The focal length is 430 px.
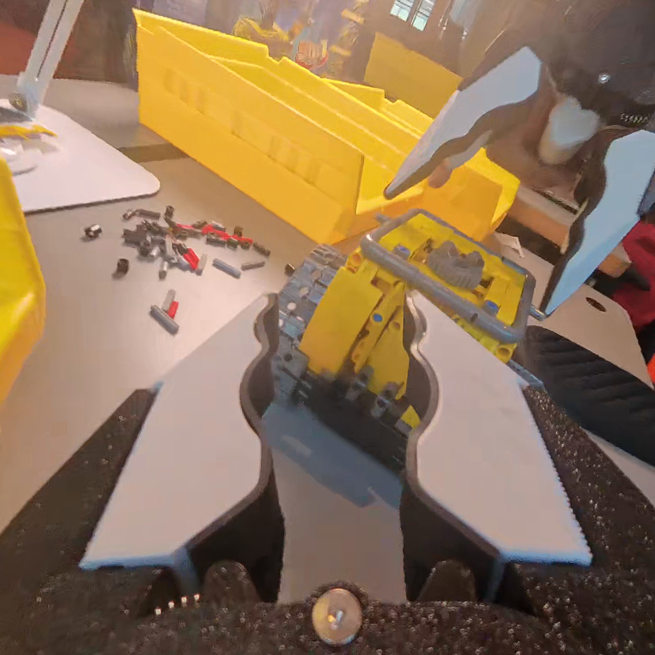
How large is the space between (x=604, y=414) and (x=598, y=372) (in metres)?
0.072

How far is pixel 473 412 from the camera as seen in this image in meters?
0.086

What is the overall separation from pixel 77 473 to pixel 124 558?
0.021 meters

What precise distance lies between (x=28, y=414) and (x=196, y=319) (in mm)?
112

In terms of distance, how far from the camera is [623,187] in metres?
0.211

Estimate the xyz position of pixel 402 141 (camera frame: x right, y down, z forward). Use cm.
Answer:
(9.8, -23.4, 55.6)

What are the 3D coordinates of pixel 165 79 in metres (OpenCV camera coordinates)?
(-0.162, -0.249, 0.458)

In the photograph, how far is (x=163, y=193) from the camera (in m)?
0.404

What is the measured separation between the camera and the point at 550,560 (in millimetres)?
60

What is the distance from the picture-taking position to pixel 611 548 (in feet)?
0.198

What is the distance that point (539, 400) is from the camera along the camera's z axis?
3.48 inches

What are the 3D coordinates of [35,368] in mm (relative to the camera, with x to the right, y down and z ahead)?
(-142, 21, 220)

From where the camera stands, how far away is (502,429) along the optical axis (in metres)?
0.082

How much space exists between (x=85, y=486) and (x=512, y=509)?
70 millimetres

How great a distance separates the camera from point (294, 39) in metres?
0.640

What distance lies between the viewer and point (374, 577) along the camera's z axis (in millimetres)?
198
